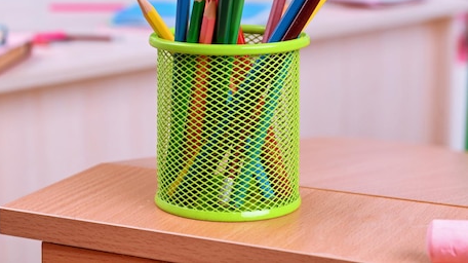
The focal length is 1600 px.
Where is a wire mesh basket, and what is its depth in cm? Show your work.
Position in the image: (228, 128)
Endpoints: (226, 219), (244, 26)
Size in pixels = sqrt((244 - 226)**2 + (219 - 26)**2) = 194 px
Real size ~ 11.3 cm
Distance = focal length * real size / size in pixels = 1600 * 11.3 / 194 = 93.2 cm
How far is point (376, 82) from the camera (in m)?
2.119
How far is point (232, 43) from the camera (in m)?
0.928
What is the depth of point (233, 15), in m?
0.919
